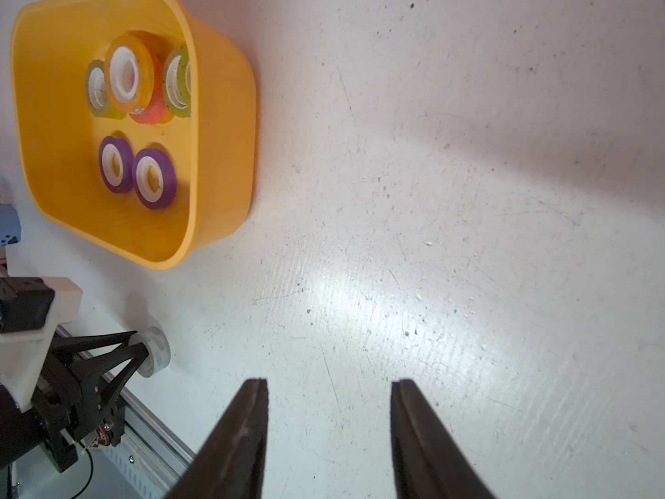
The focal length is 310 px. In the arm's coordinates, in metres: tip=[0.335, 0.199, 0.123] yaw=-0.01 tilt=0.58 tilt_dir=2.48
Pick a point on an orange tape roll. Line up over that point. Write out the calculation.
Orange tape roll: pixel (132, 74)
Going straight down, the gripper lands at: (423, 287)
Gap right in the picture ~ -0.234 m
Gap up in the picture ~ 0.141 m
Picture right, in the arm's axes = (cos(yaw), sin(yaw)) = (cos(-0.01), sin(-0.01)) = (1.000, -0.010)
Picture up, in the arm's axes = (-sin(yaw), cos(yaw)) = (0.010, 1.000)
Move = gap right * picture right + gap up * picture up = -0.234 * (1.000, -0.010) + 0.141 * (0.010, 1.000) = (-0.233, 0.143) m
Goal = tip + move = (0.335, 0.199) + (-0.233, 0.143) = (0.102, 0.342) m
Length of the move = sqrt((-0.233)**2 + 0.143**2) = 0.273 m
Already lined up (within 0.02 m)? 0.273 >= 0.02, so no
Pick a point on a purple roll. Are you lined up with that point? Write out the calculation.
Purple roll: pixel (153, 168)
Going straight down, the gripper lands at: (423, 287)
Gap right in the picture ~ -0.254 m
Gap up in the picture ~ 0.070 m
Picture right, in the arm's axes = (cos(yaw), sin(yaw)) = (cos(-0.01), sin(-0.01)) = (1.000, -0.010)
Picture up, in the arm's axes = (-sin(yaw), cos(yaw)) = (0.010, 1.000)
Move = gap right * picture right + gap up * picture up = -0.254 * (1.000, -0.010) + 0.070 * (0.010, 1.000) = (-0.253, 0.073) m
Goal = tip + move = (0.335, 0.199) + (-0.253, 0.073) = (0.082, 0.272) m
Length of the move = sqrt((-0.253)**2 + 0.073**2) = 0.263 m
Lined up (within 0.02 m)? 0.263 >= 0.02, so no
